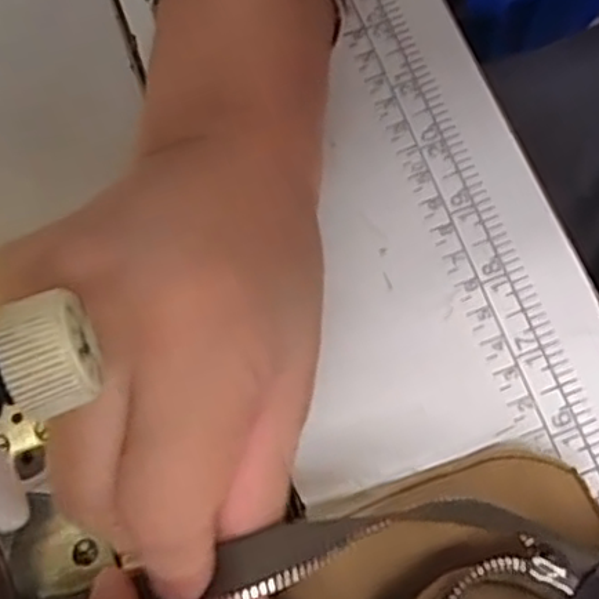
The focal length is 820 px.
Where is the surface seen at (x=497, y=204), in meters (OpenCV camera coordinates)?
(0.066, -0.032, 0.269)

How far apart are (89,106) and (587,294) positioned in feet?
0.605

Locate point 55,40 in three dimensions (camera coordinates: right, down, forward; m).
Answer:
(-0.090, -0.096, 0.295)

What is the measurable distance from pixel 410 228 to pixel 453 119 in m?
0.043

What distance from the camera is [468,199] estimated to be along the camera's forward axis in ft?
0.888

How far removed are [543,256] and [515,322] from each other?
0.024 m

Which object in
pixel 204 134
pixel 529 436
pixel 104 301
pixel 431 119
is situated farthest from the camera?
pixel 431 119

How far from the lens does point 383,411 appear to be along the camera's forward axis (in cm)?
25.9

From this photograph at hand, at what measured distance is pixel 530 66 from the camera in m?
0.473

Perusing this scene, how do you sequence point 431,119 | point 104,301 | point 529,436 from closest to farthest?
point 104,301 < point 529,436 < point 431,119

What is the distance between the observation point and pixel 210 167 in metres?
0.214

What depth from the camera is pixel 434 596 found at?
0.226 m

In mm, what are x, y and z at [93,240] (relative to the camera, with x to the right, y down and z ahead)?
(-46, -13, 182)

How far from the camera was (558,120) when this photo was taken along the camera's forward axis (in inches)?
17.99

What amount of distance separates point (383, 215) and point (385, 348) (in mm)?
45

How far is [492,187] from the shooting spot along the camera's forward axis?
0.889 feet

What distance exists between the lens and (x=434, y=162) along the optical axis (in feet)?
0.901

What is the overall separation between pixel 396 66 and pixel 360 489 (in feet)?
0.470

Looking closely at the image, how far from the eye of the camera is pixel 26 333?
134 millimetres

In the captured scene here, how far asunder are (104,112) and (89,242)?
0.418ft

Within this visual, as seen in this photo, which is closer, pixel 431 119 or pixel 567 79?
pixel 431 119

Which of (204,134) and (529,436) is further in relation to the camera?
(529,436)

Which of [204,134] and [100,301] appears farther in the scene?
[204,134]
